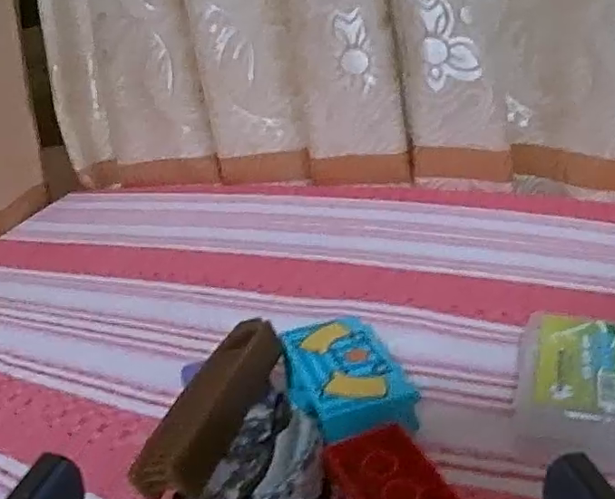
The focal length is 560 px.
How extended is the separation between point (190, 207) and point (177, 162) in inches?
3.13

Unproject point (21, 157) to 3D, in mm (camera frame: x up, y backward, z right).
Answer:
(106, -543, -310)

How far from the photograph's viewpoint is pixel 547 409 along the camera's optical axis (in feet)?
0.63

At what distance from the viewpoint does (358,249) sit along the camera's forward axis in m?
0.40

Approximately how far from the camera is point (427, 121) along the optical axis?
1.523 ft

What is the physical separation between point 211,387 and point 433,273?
7.59 inches

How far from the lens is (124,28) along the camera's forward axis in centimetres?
49.7

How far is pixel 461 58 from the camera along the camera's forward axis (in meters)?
0.43

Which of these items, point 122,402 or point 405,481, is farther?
point 122,402

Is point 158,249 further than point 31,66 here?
No

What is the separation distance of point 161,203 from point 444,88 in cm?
28.4

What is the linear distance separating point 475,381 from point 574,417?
66 millimetres

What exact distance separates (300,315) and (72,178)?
0.43m

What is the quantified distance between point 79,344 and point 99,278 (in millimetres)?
91

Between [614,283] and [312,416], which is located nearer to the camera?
[312,416]

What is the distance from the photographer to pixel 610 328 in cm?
23.6

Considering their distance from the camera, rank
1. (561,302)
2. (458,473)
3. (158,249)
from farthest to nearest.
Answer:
1. (158,249)
2. (561,302)
3. (458,473)

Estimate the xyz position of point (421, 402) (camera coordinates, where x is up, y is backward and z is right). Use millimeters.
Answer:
(-69, -243, 52)

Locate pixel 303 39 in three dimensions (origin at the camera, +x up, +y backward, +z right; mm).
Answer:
(184, -462, -4)

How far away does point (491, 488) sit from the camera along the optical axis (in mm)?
191

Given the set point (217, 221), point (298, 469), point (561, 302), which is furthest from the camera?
point (217, 221)

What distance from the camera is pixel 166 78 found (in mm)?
516

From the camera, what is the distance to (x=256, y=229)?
445 mm
